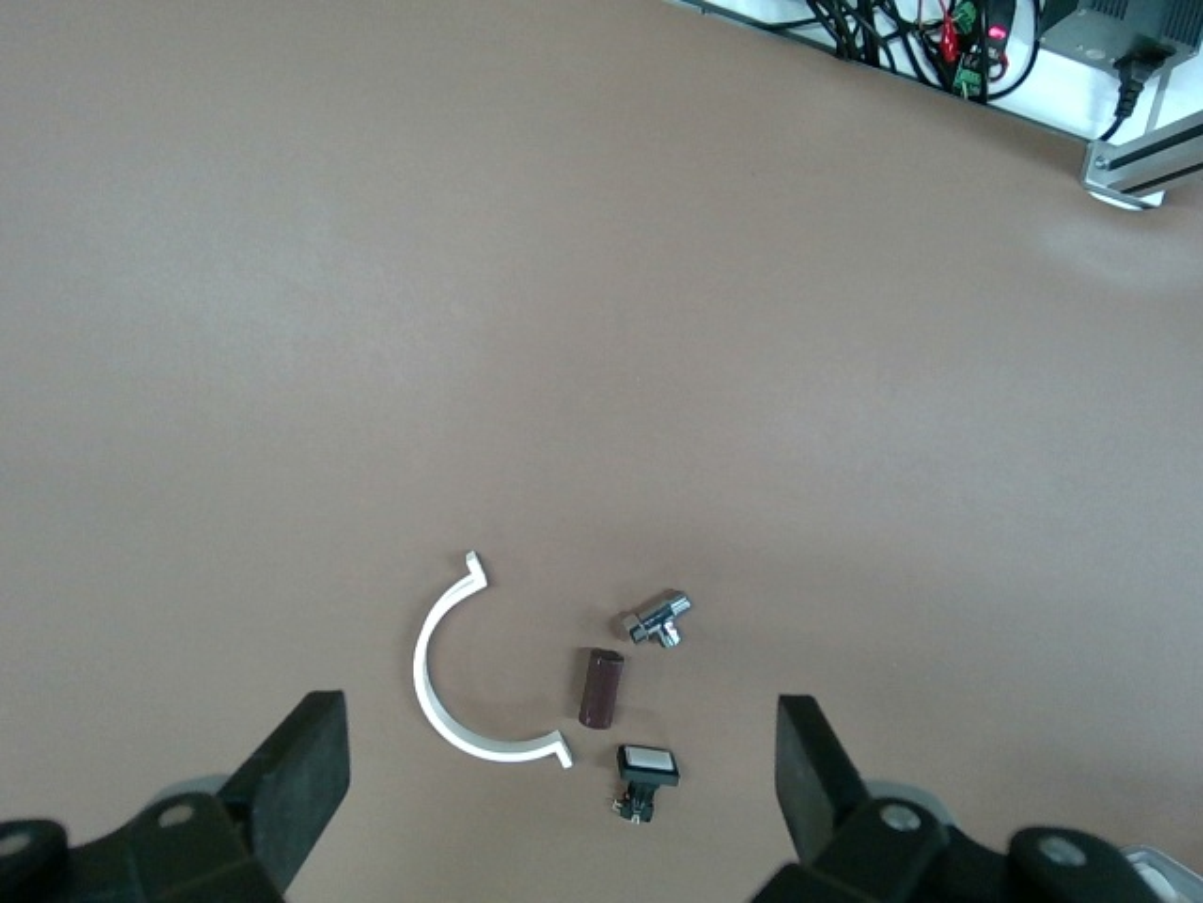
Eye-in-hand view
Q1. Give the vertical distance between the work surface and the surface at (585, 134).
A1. Relative to the work surface, the height of the surface at (585, 134) is 0.0 inches.

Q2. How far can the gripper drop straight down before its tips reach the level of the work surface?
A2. The fingertips are 18.1 inches off the work surface.

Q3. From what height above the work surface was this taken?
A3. The lens's height over the work surface is 24.4 inches.

